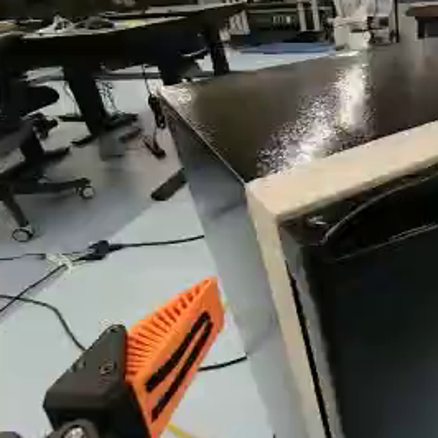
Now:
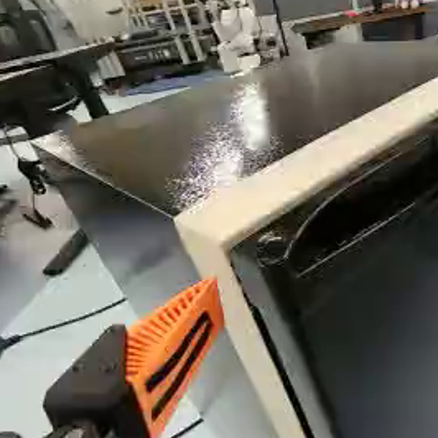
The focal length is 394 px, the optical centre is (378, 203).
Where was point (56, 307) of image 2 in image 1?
[153, 228]
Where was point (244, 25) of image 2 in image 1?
[362, 2]
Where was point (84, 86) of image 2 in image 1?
[213, 39]
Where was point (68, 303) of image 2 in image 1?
[162, 227]
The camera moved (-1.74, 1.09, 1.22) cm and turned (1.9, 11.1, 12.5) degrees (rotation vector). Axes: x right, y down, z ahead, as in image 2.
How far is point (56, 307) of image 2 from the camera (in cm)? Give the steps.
Same point in image 1: (153, 228)
Lens distortion: small
Corrected for the turn = (153, 228) rotated by (-1.9, -11.1, -12.5) degrees = (51, 310)
Parallax in x = 51 − 56 = -5 px, too small to triangulate
Depth by eye ≈ 148.1 cm
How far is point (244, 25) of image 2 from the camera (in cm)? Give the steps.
Same point in image 1: (362, 2)
Lens distortion: small
Corrected for the turn = (362, 2) rotated by (-1.9, -11.1, -12.5) degrees = (242, 28)
Parallax in y = 28 − 25 = 3 px, too small to triangulate
Depth by eye ≈ 269.0 cm
